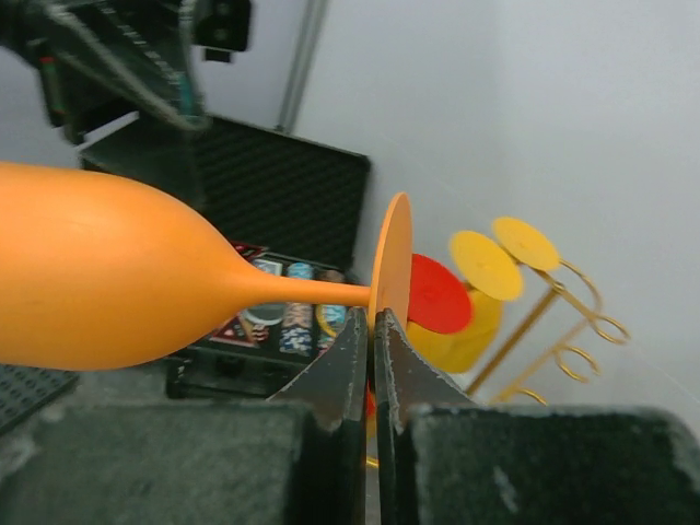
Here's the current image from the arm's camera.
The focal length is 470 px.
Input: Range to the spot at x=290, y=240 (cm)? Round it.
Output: 79 cm
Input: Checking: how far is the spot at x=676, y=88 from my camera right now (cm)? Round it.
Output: 49 cm
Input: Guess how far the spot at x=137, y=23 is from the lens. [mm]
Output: 255 mm
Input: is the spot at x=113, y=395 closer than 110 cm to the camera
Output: yes
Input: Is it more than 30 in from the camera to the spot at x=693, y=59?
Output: no
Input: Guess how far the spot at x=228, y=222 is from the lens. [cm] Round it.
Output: 78 cm
